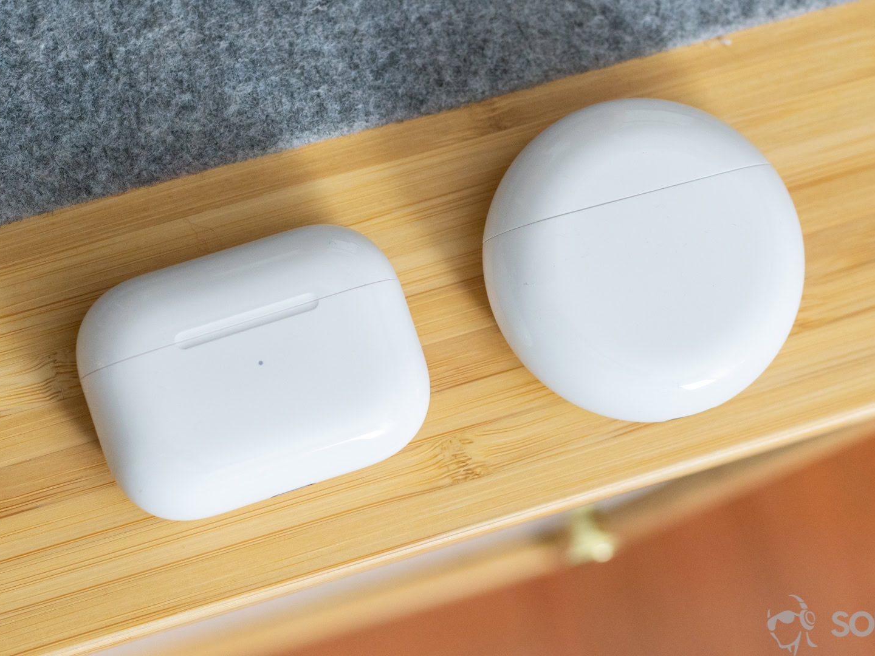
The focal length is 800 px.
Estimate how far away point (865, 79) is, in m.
0.174
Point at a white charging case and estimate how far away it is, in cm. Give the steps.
Position in the image: (252, 372)
Opposite edges: (95, 418), (413, 324)
Span in pixels = sqrt((413 - 95)^2 + (418 - 324)^2) = 332 px
Physical span ≈ 6.0 cm
Distance = focal length * physical span / span in pixels = 800 * 6.0 / 332 = 14.5 cm
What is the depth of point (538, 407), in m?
0.167
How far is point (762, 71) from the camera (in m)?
0.172
